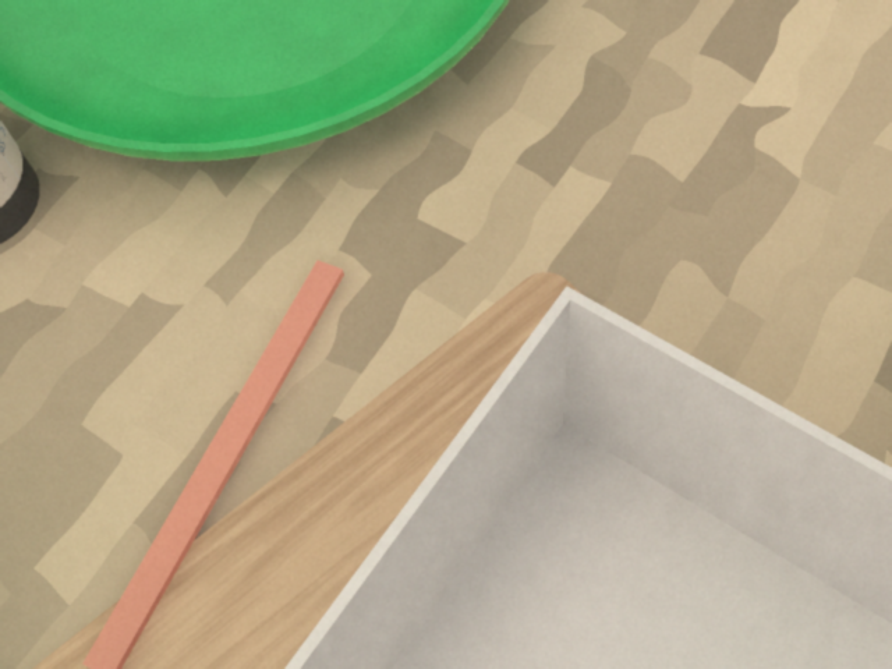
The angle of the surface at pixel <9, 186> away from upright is 0°.
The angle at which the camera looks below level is 63°.
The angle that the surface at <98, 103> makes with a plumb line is 68°.
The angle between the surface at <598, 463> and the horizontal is 0°.
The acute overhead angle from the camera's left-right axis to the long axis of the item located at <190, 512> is 65°.
